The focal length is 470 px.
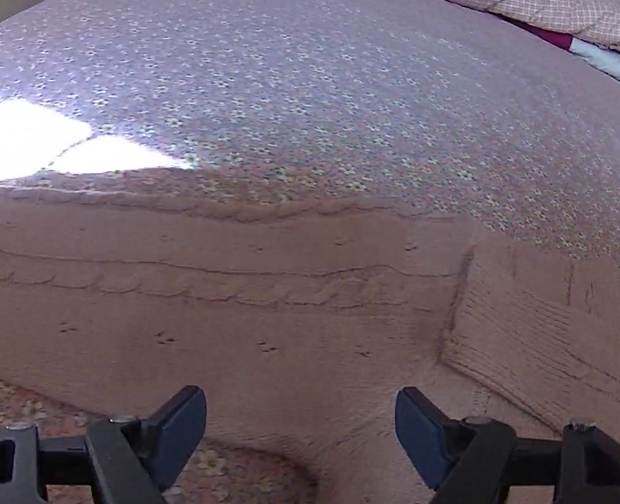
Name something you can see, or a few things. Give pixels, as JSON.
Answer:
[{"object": "pink cable-knit sweater", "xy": [197, 295]}]

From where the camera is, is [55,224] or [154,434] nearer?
[154,434]

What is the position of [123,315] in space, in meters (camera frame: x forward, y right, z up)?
(0.223, -0.093, -0.031)

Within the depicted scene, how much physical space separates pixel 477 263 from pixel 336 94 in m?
0.21

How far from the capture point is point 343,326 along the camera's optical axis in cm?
24.4

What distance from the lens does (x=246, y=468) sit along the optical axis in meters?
0.19

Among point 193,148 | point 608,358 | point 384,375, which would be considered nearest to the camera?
point 384,375

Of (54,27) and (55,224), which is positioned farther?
(54,27)

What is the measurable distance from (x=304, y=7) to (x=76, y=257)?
0.49 m

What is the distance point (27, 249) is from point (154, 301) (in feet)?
0.28

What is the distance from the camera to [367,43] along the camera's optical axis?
0.52 m

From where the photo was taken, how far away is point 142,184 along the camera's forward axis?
0.957 feet

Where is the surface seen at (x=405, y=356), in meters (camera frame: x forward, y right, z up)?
(0.238, 0.050, -0.054)

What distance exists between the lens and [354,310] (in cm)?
25.3

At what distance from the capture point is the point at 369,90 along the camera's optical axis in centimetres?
43.5

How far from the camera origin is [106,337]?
21.2 centimetres

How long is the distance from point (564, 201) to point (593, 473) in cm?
36.8

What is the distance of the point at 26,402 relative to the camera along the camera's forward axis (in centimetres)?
18.2
